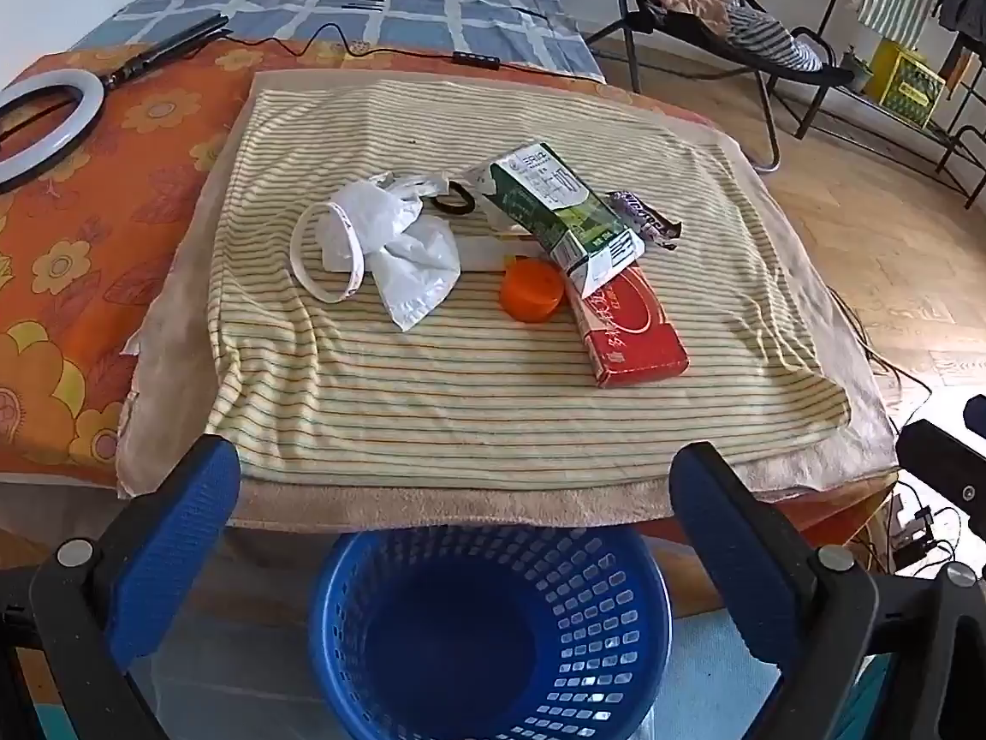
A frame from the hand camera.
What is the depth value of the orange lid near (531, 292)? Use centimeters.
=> Around 37.9 centimeters.
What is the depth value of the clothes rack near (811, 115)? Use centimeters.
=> Around 150.8 centimeters.
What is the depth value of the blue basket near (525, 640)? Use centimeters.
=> Around 48.0 centimeters.
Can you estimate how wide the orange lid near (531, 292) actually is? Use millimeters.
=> Around 46 millimeters.
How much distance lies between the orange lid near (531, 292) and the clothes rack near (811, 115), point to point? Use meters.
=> Around 1.809 meters.
